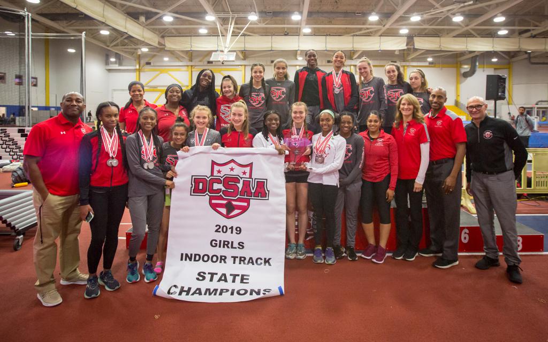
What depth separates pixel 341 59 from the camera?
14.4ft

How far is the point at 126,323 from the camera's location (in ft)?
8.29

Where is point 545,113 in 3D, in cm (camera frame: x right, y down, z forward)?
(1739, -368, 2008)

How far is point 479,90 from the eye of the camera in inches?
814

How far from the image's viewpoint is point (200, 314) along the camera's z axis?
262cm

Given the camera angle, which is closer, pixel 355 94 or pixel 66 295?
pixel 66 295

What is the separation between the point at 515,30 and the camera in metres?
16.8

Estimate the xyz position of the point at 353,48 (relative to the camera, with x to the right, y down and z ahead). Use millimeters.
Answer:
(3781, -5843, 14922)

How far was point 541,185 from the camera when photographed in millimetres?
7223

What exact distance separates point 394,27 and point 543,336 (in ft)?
48.7

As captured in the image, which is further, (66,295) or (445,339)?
(66,295)

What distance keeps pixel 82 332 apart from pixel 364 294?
241 cm

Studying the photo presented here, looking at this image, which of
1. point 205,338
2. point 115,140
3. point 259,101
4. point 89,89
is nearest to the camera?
point 205,338

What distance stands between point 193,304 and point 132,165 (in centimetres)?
139

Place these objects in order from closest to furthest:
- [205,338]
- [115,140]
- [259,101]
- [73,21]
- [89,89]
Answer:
[205,338] → [115,140] → [259,101] → [73,21] → [89,89]

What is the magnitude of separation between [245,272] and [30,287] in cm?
220

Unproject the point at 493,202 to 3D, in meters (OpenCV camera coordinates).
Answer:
(2.41, 0.34, 3.44)

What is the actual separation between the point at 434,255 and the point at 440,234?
28 centimetres

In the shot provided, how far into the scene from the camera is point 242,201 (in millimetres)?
3088

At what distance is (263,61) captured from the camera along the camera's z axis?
66.9ft

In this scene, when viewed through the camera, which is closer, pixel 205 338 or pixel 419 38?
pixel 205 338

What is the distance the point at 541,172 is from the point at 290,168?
6.96 metres

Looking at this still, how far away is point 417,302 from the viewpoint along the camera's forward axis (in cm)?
286
